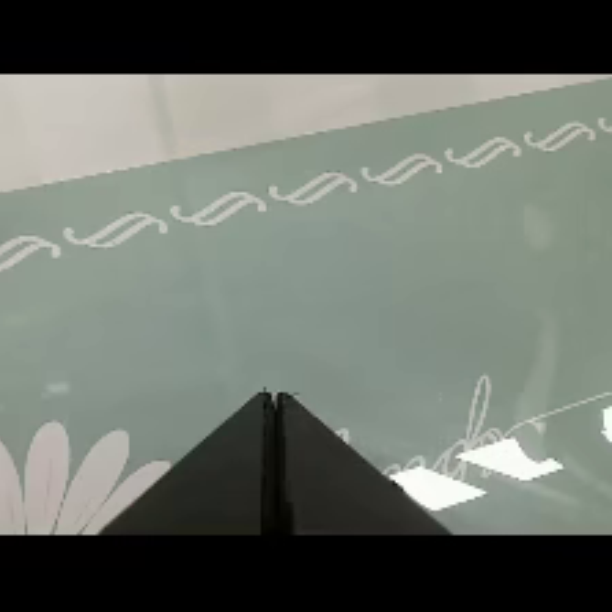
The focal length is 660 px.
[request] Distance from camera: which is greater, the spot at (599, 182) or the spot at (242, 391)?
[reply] the spot at (599, 182)
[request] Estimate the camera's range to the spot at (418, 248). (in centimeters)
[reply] around 25.1 cm
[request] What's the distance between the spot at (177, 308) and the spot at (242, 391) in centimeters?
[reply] around 3.9 cm
